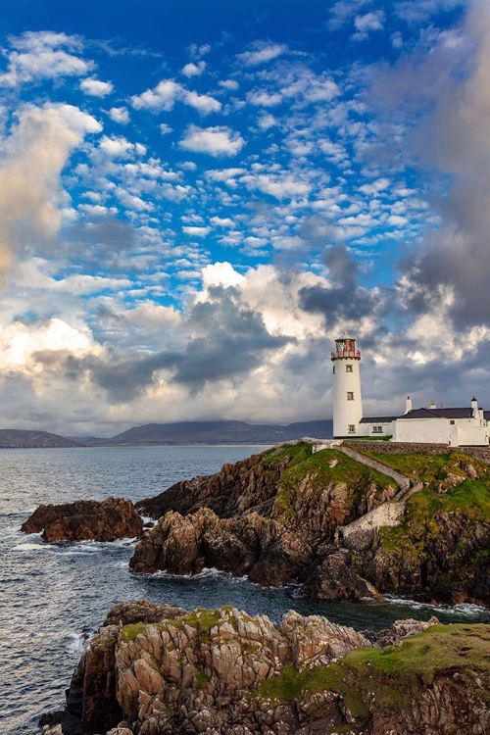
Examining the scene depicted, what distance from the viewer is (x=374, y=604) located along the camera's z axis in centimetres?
5288

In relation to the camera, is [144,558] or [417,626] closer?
[417,626]

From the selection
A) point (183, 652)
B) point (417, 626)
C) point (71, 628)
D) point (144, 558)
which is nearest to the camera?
point (183, 652)

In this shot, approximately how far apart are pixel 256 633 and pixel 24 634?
26.6m

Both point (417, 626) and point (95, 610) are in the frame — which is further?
point (95, 610)

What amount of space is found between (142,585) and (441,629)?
1464 inches

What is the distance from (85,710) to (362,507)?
43.8 metres

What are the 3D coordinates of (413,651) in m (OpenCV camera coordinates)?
(8.62, 14.56, 28.55)

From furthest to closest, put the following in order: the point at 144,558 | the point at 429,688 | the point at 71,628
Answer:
the point at 144,558
the point at 71,628
the point at 429,688

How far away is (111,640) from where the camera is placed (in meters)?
34.2

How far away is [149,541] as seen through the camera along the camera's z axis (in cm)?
7006

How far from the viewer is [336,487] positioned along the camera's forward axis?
72688 mm

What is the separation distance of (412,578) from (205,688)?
34836mm

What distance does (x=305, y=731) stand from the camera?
25.9 metres

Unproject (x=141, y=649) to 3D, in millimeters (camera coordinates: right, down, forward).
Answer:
(-5842, 15920, 31438)

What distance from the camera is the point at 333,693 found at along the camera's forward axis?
89.6 ft

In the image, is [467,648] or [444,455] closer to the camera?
[467,648]

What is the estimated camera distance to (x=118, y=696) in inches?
1187

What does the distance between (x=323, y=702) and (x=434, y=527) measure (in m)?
39.4

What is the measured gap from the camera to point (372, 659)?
28391 millimetres

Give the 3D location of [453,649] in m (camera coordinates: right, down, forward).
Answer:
(10.56, 14.29, 28.22)

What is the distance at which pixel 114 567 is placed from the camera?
227 ft

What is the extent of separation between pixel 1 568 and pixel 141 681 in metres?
47.3
